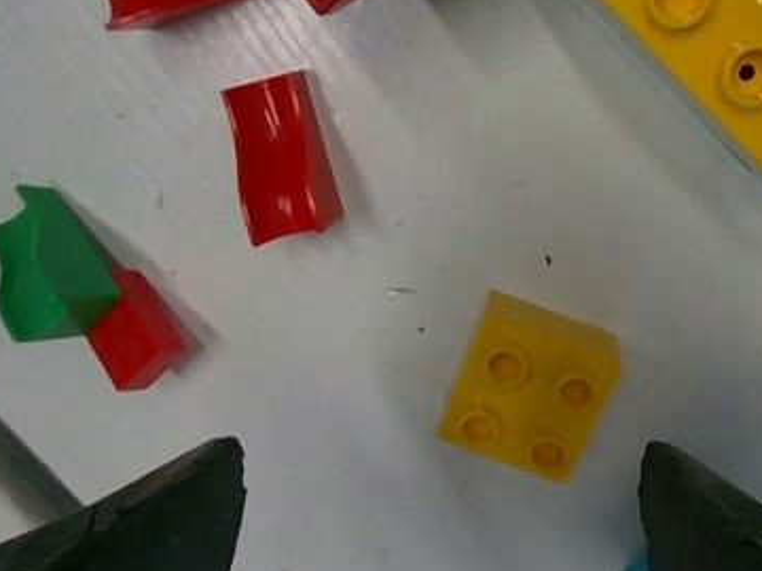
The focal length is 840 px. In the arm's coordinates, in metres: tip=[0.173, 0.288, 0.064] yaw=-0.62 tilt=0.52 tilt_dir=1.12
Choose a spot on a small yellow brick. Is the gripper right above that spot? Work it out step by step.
Small yellow brick: pixel (542, 371)
Where the gripper would land: (459, 392)
Offset right in the picture ≈ 0.018 m
Offset up in the picture ≈ 0.004 m
Picture right, in the arm's axes = (cos(yaw), sin(yaw)) = (cos(-0.62), sin(-0.62)) = (0.814, -0.581)
Picture up, in the arm's axes = (-sin(yaw), cos(yaw)) = (0.581, 0.814)
Move = offset right × picture right + offset up × picture up = 0.018 × (0.814, -0.581) + 0.004 × (0.581, 0.814) = (0.017, -0.007) m
New position = tip + move = (0.173, 0.288) + (0.017, -0.007) = (0.190, 0.281) m
Length of the move = √(0.017² + (-0.007)²) = 0.018 m
Lined up (within 0.02 m)? 0.018 < 0.02, so yes
